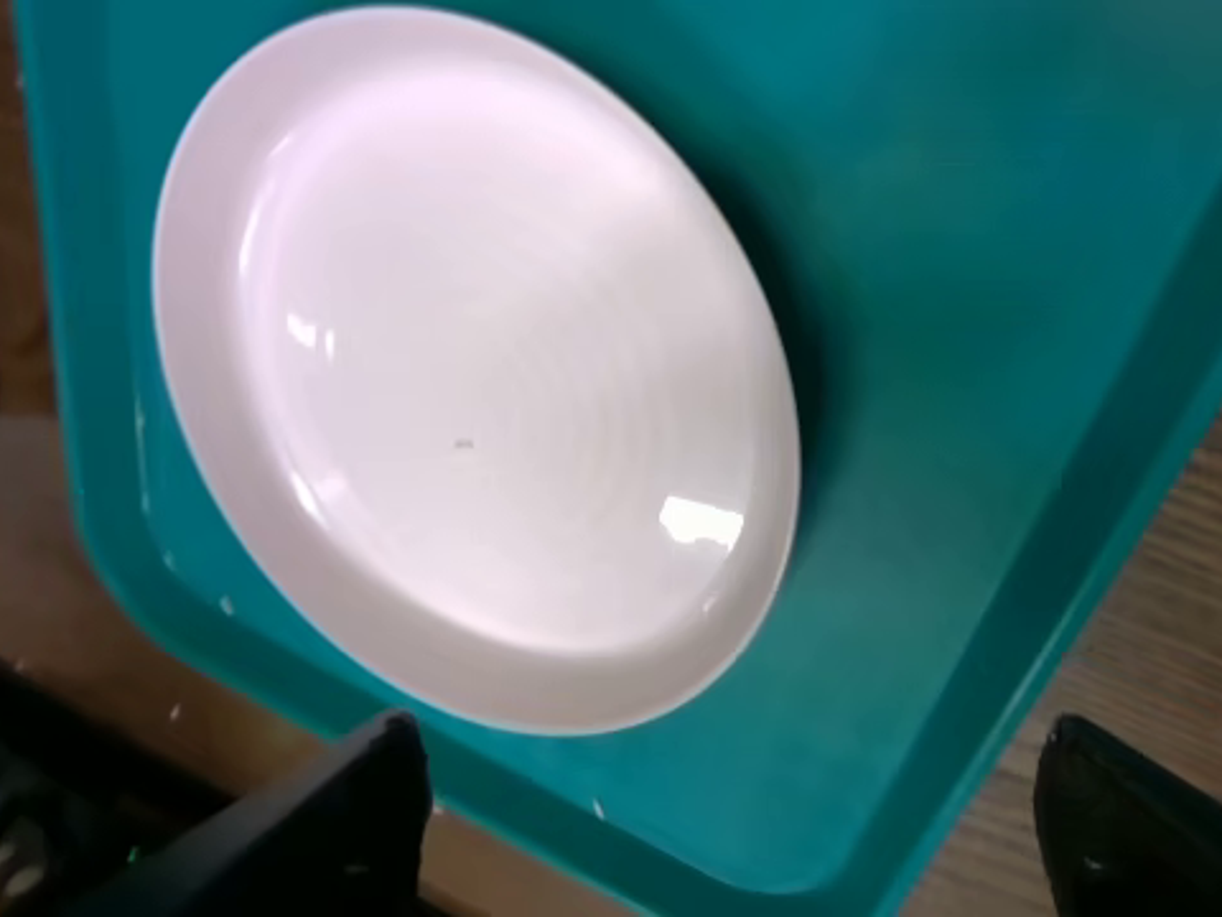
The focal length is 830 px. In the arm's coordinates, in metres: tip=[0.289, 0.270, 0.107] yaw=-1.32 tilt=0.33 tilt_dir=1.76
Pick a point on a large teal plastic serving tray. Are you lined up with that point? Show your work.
Large teal plastic serving tray: at (1027, 182)
Spot straight below the gripper: (887, 427)
Gap right in the image ~ 0.023 m
Gap up in the image ~ 0.054 m
Image right, in the arm's axes = (cos(yaw), sin(yaw)) = (cos(-1.32), sin(-1.32)) = (0.248, -0.969)
Image up, in the arm's axes = (-sin(yaw), cos(yaw)) = (0.969, 0.248)
Move = gap right * image right + gap up * image up = 0.023 * (0.248, -0.969) + 0.054 * (0.969, 0.248) = (0.058, -0.009) m
New position = tip + move = (0.289, 0.270) + (0.058, -0.009) = (0.347, 0.261) m
Distance to move = sqrt(0.058**2 + (-0.009)**2) = 0.059 m
Lined up (within 0.02 m)? 0.059 >= 0.02, so no
